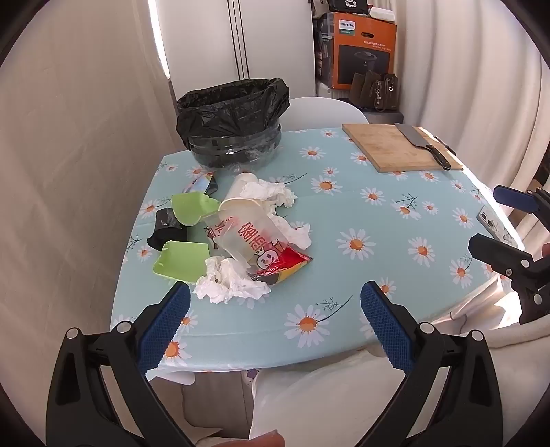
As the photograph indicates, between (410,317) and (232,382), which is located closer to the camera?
(410,317)

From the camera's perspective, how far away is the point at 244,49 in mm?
1020

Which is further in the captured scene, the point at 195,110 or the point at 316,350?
the point at 195,110

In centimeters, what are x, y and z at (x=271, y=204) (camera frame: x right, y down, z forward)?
(-0.7, -3.5, 37.5)

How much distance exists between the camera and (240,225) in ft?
0.84

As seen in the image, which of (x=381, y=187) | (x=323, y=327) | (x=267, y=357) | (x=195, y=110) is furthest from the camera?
(x=381, y=187)

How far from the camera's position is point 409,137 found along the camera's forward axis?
0.55 meters

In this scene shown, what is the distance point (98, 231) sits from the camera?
48.1 cm

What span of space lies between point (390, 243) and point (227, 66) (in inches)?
55.80

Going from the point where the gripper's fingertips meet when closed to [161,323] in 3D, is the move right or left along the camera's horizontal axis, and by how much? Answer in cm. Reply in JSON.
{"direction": "left", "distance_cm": 4.9}

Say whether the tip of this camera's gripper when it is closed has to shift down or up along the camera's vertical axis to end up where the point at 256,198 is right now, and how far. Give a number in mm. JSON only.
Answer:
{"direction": "up", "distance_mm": 75}

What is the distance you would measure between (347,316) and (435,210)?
316mm

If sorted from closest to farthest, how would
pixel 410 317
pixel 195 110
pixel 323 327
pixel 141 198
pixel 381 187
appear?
pixel 410 317 → pixel 323 327 → pixel 195 110 → pixel 381 187 → pixel 141 198

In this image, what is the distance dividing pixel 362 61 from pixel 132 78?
4.142ft

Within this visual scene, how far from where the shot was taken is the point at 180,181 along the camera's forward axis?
497 millimetres

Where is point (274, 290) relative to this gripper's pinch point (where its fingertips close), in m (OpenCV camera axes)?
(0.000, 0.063, 0.170)

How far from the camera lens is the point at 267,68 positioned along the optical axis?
115.3 cm

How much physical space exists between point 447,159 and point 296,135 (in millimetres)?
489

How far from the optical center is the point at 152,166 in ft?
2.89

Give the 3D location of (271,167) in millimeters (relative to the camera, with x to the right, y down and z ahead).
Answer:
(-9, -134, 497)

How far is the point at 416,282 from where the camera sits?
280mm

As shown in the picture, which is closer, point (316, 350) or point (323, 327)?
point (316, 350)

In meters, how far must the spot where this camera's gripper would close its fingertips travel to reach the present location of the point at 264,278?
0.16

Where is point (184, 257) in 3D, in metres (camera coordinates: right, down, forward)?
(-0.148, 0.056, 0.323)

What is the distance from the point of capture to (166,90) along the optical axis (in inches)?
40.66

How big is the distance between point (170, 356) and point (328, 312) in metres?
0.24

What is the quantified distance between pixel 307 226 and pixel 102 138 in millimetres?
731
